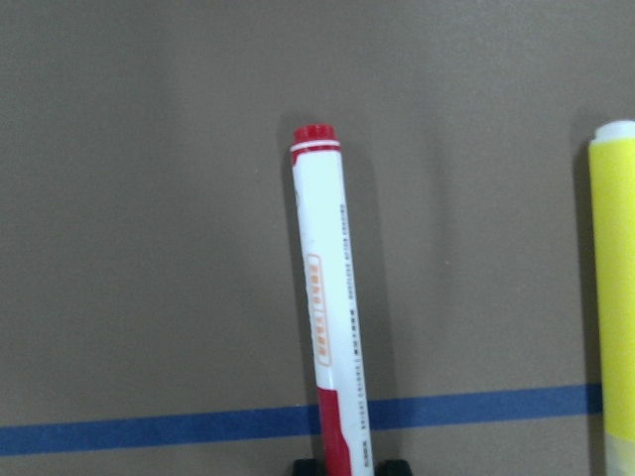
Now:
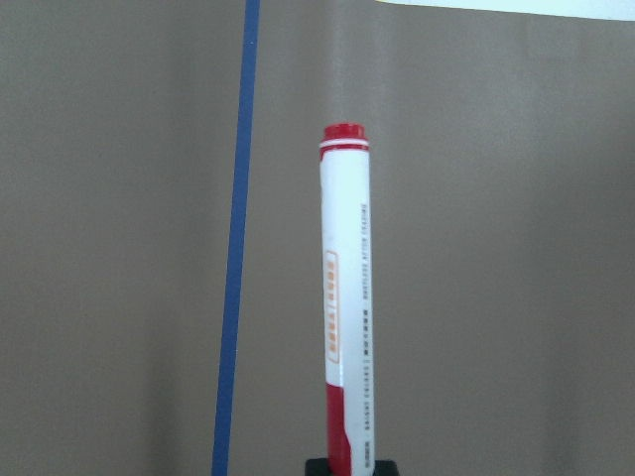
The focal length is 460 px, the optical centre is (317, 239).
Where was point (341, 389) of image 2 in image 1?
moved
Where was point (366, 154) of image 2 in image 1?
moved
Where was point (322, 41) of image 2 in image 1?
out of view
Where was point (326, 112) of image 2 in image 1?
out of view
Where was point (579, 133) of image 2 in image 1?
out of view
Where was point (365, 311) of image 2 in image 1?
moved
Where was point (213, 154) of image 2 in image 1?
out of view
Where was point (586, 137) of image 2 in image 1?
out of view
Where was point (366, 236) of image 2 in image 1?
moved
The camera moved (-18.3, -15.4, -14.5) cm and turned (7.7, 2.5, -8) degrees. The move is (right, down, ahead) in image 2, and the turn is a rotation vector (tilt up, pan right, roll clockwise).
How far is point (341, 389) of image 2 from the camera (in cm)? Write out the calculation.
In image 1: it moved, so can't triangulate
Estimated depth ≈ 13.4 cm
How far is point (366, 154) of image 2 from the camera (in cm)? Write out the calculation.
In image 1: it moved, so can't triangulate
Estimated depth ≈ 13.6 cm
